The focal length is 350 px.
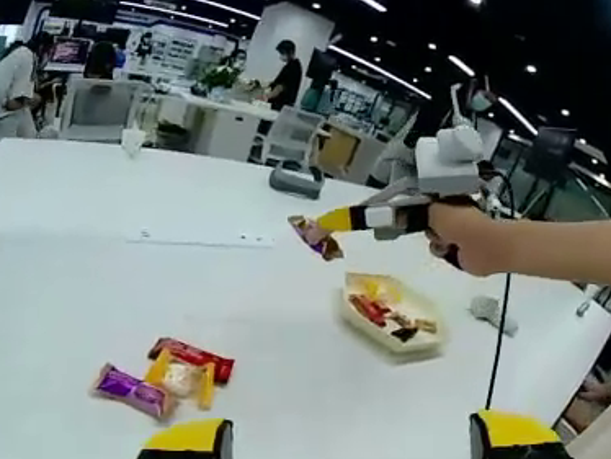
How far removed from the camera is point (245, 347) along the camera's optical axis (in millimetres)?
411

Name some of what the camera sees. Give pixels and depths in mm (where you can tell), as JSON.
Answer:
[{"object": "clear container", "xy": [394, 317]}, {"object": "candy", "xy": [314, 237], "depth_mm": 404}]

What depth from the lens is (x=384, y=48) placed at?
5232 mm

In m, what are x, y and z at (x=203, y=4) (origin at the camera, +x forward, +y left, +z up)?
(5.021, 1.916, 4.004)

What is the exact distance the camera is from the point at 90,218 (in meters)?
0.554

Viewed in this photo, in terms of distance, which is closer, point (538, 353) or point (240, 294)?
point (240, 294)

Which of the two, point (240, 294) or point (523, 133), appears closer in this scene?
point (240, 294)

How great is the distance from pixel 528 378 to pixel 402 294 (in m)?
0.309

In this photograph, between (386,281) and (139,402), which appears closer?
(139,402)

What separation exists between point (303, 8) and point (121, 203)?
577.4 centimetres

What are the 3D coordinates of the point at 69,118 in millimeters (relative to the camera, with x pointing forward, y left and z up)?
(1519, 1317, 632)

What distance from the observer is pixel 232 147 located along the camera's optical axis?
294.3 centimetres

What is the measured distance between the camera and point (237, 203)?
843 mm

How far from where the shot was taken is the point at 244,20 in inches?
208.32

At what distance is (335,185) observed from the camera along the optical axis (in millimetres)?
1372

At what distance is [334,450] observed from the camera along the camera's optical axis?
0.995 feet

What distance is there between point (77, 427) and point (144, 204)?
515 millimetres

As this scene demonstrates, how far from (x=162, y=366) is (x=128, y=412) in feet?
0.213
